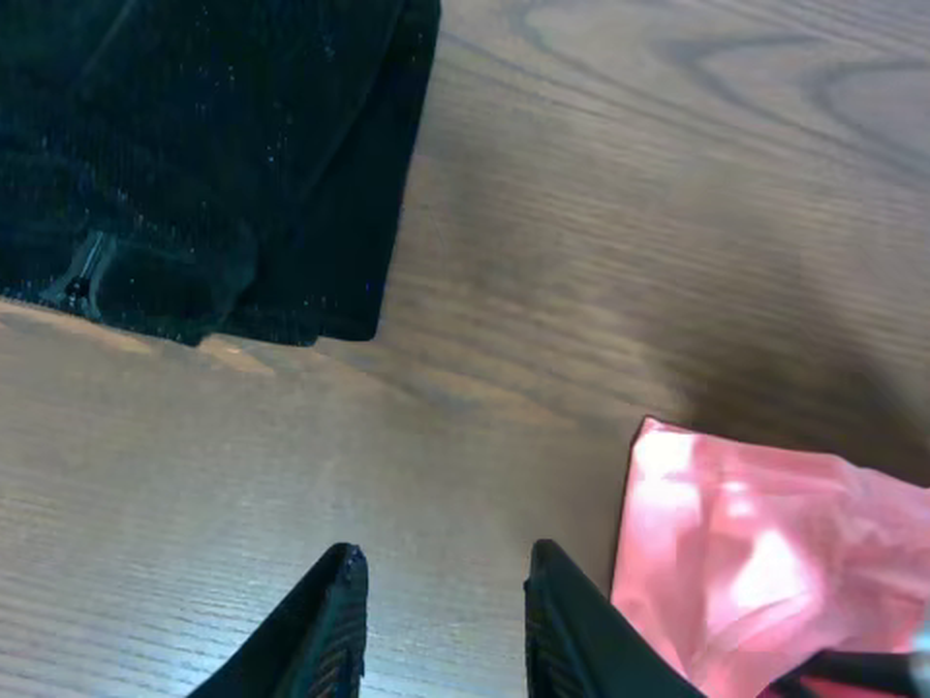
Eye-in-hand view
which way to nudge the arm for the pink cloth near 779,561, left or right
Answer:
Right
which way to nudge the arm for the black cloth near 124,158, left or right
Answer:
Left
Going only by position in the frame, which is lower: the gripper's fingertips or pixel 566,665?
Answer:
Pixel 566,665
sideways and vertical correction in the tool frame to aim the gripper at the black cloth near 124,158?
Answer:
14.3 centimeters to the left; 2.5 centimeters up
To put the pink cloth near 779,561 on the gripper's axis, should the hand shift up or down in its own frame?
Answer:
Down
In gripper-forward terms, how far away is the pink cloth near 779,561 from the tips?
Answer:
12.9 centimeters
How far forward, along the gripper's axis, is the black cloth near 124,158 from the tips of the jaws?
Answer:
22.8 centimeters
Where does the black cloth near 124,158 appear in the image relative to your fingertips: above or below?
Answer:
Above
